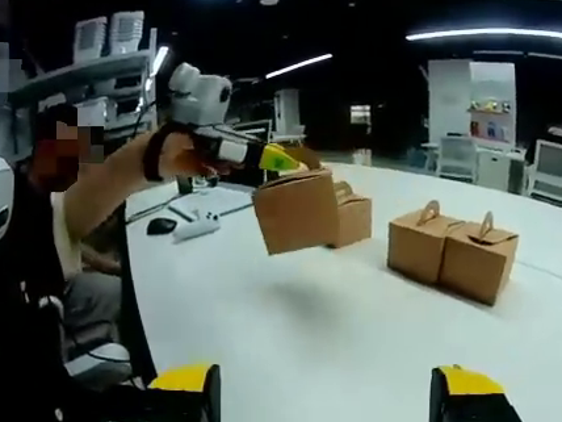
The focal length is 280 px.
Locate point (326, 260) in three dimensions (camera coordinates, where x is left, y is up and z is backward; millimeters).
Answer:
(-80, -89, -485)

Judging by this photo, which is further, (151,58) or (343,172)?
(151,58)

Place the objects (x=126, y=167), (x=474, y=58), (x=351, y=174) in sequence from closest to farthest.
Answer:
(x=126, y=167)
(x=351, y=174)
(x=474, y=58)

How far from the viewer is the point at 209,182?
54.28 inches

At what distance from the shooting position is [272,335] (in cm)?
31.7

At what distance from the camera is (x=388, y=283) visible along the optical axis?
0.39 metres

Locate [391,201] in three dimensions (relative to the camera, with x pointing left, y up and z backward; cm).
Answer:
(-33.1, 3.2, -78.7)

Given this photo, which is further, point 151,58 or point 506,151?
point 506,151

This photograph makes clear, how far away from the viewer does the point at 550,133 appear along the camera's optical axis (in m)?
1.54

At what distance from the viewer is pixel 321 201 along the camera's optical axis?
0.31 metres

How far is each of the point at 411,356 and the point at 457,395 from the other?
0.712 feet

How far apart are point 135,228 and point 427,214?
2.686ft

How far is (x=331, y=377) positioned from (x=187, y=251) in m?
0.44

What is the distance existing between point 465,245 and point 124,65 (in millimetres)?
2651

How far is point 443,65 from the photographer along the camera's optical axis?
13.644ft

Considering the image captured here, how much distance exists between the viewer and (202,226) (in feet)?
2.19

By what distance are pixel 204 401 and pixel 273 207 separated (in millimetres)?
250

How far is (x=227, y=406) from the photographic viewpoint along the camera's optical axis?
21.9 centimetres

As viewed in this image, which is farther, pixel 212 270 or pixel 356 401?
pixel 212 270

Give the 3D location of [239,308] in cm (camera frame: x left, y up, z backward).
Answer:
(6.2, -13.7, -37.8)

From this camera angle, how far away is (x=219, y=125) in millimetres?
352

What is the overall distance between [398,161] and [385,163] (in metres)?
0.26

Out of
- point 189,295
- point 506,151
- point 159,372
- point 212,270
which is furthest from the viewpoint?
point 506,151
